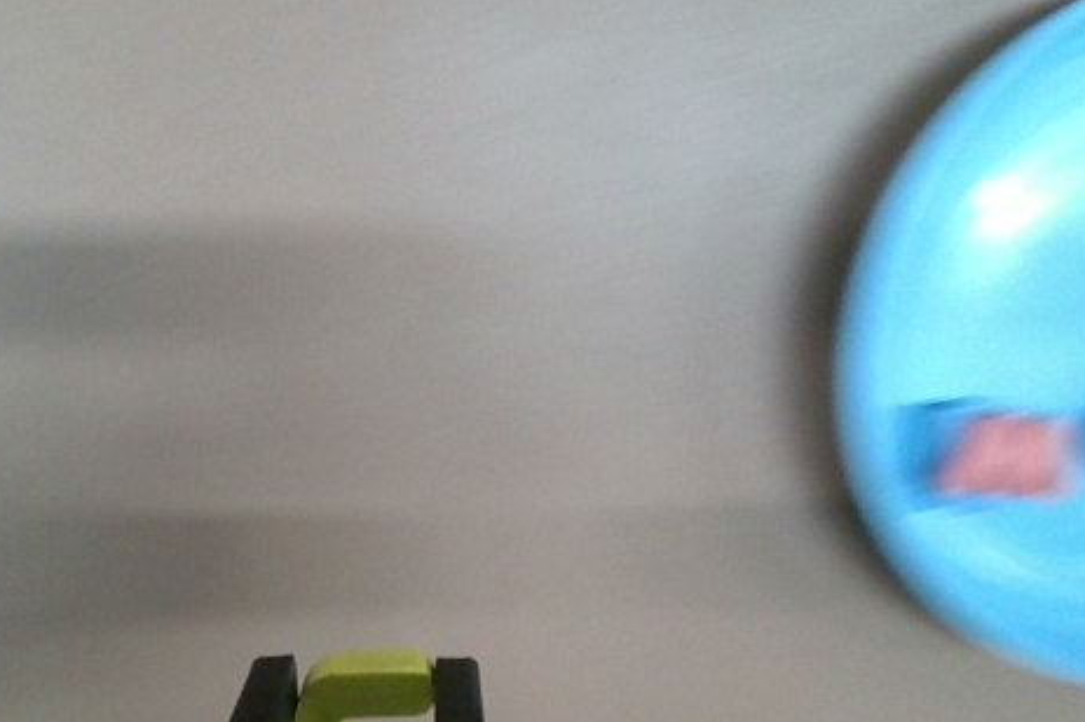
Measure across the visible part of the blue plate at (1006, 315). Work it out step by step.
Actual span ≈ 16.2 cm
Edge pixels: (1002, 52), (1002, 652)
Span in the image = 652 − 52 = 600 px
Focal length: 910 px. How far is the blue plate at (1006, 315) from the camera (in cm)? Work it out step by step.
Distance = focal length × actual span / span in the image = 910 × 16.2 / 600 = 24.6 cm
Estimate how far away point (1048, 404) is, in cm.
25.9
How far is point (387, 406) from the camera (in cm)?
25.9
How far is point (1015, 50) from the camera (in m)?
0.22
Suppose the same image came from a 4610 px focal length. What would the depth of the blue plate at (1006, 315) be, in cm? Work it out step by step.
Distance = focal length × actual span / span in the image = 4610 × 16.2 / 600 = 124.5 cm
